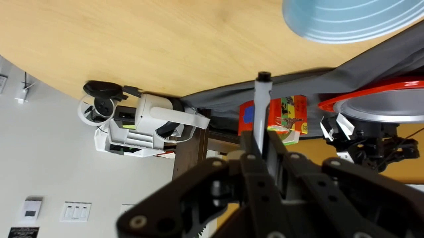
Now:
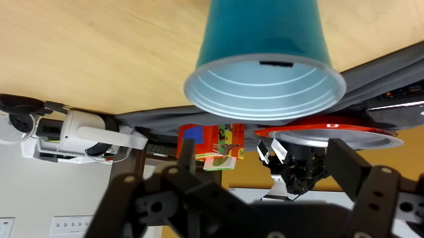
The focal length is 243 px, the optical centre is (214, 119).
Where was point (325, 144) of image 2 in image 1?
[398, 118]
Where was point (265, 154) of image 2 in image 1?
[329, 131]
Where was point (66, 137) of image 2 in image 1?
[141, 116]
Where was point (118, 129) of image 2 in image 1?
[183, 110]
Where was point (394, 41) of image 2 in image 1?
out of view
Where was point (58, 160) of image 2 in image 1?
[124, 153]
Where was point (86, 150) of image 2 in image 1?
[156, 130]
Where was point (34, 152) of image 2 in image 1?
[105, 146]
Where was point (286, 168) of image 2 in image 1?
[353, 145]
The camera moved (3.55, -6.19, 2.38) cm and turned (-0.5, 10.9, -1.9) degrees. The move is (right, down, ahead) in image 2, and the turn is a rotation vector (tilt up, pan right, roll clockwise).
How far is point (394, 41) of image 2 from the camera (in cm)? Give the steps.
Same point in image 1: out of view, so can't triangulate
Estimated depth ~ 29.3 cm
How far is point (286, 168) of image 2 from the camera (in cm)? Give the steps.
Same point in image 1: (353, 145)
Lens distortion: small
With the camera's turn undone = (353, 145) rotated by (0.5, -10.9, 1.9) degrees = (296, 144)
Parallax in y = 144 - 168 = -24 px
Pixels from centre = 144 - 119 = 25 px
Depth = (focal length * move down - pixels from centre * move ahead) / parallax = (243 * (-6.19) - 25 * 2.38) / (-24) = (-1504.17 - 59.5) / (-24) = -1563.67 / (-24) = 65.2 cm
